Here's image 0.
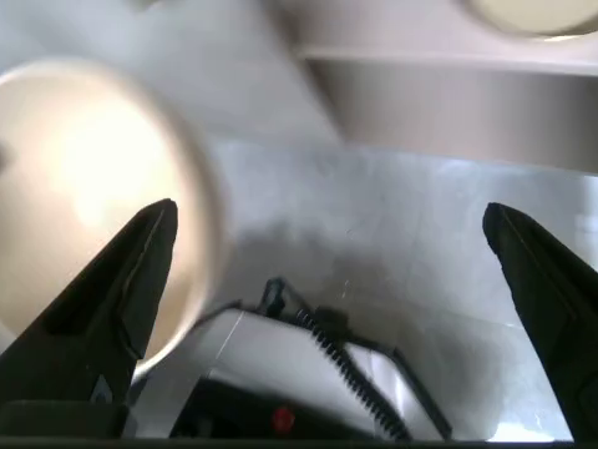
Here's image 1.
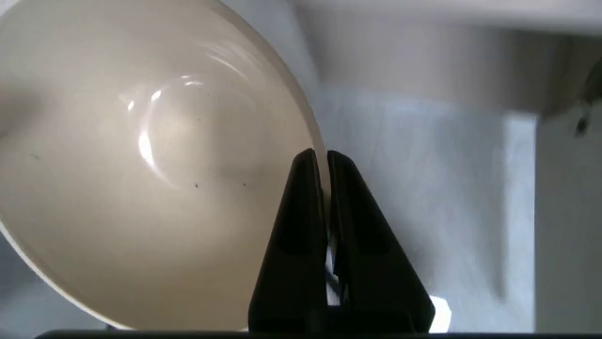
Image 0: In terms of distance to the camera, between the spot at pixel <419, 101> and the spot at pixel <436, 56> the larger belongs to the spot at pixel <419, 101>.
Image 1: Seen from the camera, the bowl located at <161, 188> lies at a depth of 6.6 in.
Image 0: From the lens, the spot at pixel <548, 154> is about 23.2 in away.
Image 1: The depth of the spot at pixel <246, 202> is 6.3 in.
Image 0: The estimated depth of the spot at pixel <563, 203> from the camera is 27.4 in.
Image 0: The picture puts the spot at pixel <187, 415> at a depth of 23.6 in.
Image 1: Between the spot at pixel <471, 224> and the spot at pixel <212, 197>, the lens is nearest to the spot at pixel <212, 197>.
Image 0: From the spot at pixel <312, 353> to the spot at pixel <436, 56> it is 14.9 in.
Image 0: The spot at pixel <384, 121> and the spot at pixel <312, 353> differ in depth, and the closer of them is the spot at pixel <312, 353>.
